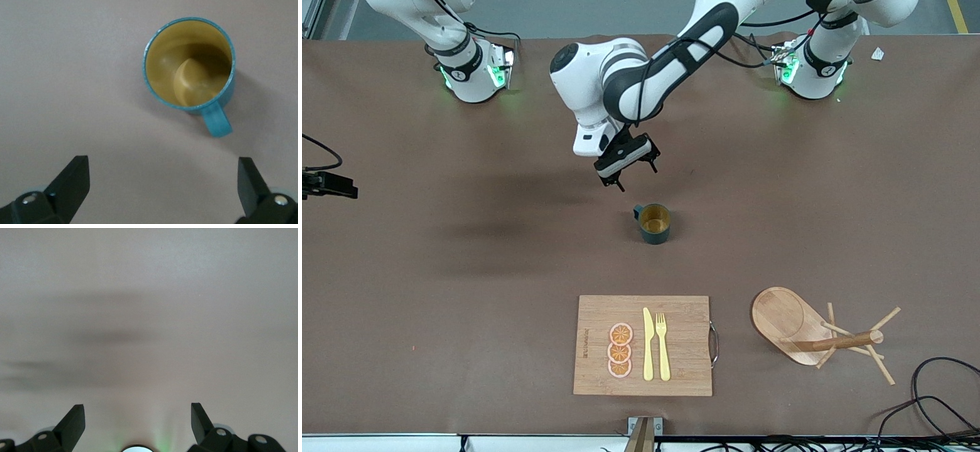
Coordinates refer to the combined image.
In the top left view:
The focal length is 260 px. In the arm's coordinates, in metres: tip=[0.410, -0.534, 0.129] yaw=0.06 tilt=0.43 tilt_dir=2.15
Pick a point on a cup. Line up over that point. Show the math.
Cup: pixel (191, 74)
Spot straight below the gripper: (198, 162)
Offset right in the image ≈ -0.005 m
Offset up in the image ≈ 0.102 m
Image right, in the arm's axes = (cos(yaw), sin(yaw)) = (cos(0.06), sin(0.06)) = (0.998, 0.060)
Image up, in the arm's axes = (-sin(yaw), cos(yaw)) = (-0.060, 0.998)
Move = offset right · image right + offset up · image up = -0.005 · (0.998, 0.060) + 0.102 · (-0.060, 0.998) = (-0.011, 0.101) m
New position = tip + move = (0.410, -0.534) + (-0.011, 0.101) = (0.399, -0.433) m
Distance to move = √((-0.011)² + 0.101²) = 0.102 m
Lined up to begin with (within 0.02 m)? 0.102 ≥ 0.02, so no
